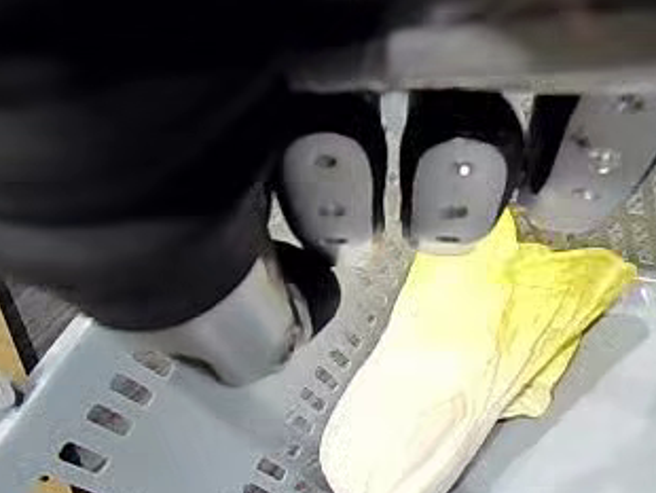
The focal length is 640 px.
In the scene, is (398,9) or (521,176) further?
(521,176)

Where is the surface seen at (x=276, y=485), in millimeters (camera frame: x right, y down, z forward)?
(-25, 115, 301)

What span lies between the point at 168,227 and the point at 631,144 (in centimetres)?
6.2

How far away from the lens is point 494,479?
29.9 centimetres

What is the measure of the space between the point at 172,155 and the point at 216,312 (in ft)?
0.099

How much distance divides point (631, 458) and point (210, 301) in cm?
26.2

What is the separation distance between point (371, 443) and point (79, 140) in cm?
26.1

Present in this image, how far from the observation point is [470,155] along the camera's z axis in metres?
0.088

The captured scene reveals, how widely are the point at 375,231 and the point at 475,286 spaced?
21.4 centimetres

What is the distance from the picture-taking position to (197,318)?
85 mm

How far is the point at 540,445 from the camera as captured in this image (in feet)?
0.975

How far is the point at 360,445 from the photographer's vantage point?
294 mm

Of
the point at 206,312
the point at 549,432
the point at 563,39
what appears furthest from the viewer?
the point at 549,432

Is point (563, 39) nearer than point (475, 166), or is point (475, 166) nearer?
point (563, 39)

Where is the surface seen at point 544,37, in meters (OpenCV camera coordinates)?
(0.019, -0.018, 0.056)

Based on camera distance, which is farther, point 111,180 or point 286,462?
point 286,462

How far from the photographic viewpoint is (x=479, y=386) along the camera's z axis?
0.295 m

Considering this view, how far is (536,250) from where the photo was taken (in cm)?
30.3

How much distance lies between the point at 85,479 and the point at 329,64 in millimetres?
212

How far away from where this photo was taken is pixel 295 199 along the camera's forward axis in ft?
0.308

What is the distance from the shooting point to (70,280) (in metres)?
0.072

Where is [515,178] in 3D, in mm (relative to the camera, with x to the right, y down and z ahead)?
(27, -10, 93)

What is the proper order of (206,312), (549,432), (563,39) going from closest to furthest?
(563,39) < (206,312) < (549,432)
